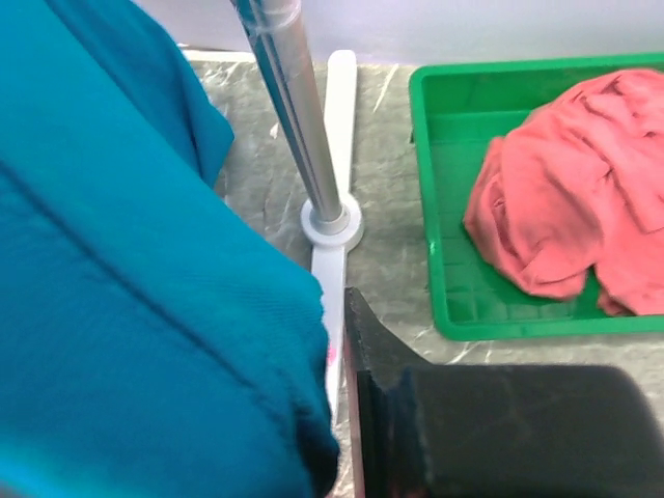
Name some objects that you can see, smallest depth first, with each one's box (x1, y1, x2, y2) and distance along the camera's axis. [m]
- metal garment rack: [231, 0, 363, 423]; 0.236 m
- red cloth: [464, 70, 664, 314]; 0.333 m
- green plastic tray: [410, 53, 664, 340]; 0.417 m

